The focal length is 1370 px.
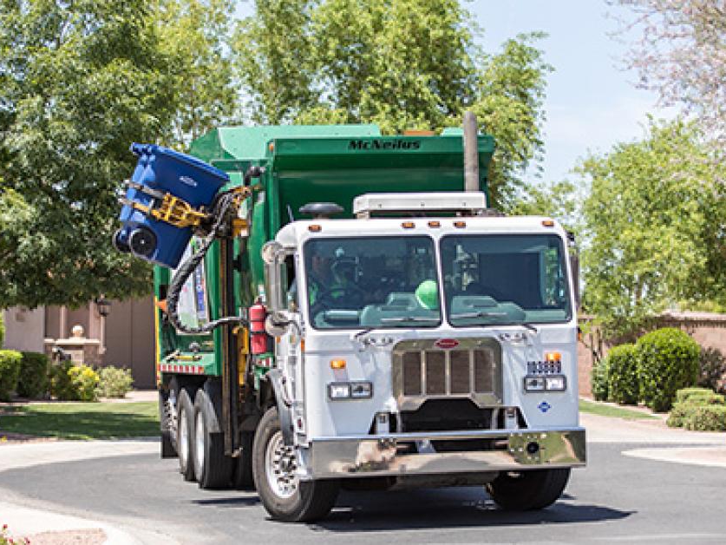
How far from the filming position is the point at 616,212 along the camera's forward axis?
39.3m

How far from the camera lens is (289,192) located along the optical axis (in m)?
13.4

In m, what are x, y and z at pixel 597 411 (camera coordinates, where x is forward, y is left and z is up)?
(30.39, -5.20, -3.09)

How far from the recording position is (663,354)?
100ft

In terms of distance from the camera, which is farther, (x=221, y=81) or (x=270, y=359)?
(x=221, y=81)

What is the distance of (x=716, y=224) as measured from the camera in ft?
106

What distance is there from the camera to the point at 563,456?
1187cm

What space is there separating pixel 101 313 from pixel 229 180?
72.7ft

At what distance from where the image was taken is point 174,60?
25.9 meters

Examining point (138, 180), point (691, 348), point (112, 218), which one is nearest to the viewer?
point (138, 180)

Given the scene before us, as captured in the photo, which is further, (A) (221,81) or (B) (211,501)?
(A) (221,81)

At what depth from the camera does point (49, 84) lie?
78.1 ft

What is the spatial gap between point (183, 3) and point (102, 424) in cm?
1654

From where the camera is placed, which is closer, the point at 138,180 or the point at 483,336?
the point at 483,336

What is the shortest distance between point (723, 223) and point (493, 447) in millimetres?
22108

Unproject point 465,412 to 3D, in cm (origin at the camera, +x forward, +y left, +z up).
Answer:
(1189, -89, -122)

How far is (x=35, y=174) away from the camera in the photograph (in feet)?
78.9

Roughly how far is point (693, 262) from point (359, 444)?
21882 millimetres

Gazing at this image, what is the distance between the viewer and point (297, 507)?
39.8 ft

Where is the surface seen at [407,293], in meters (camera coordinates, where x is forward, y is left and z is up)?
(11.96, -0.39, -0.19)

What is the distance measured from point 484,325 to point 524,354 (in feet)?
1.39

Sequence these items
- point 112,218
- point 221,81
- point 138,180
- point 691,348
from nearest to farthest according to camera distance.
point 138,180, point 112,218, point 691,348, point 221,81

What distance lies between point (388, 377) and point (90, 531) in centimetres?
278
